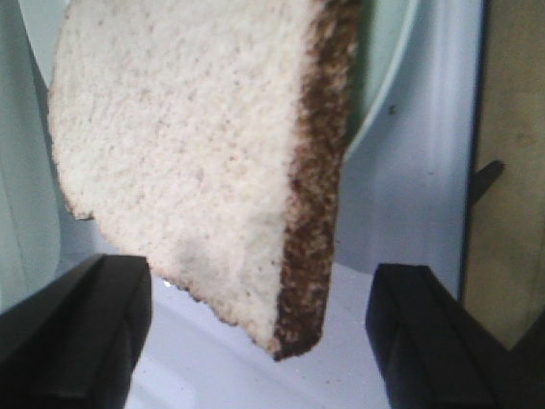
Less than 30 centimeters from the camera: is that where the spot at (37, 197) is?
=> Yes.
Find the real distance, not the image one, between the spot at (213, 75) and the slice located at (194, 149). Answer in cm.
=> ~2.3 centimeters.
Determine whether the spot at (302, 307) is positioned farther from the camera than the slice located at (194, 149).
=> No.
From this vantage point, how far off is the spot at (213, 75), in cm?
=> ~13.6 centimeters.
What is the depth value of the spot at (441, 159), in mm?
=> ~131 millimeters.
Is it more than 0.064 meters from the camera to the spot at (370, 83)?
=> Yes.
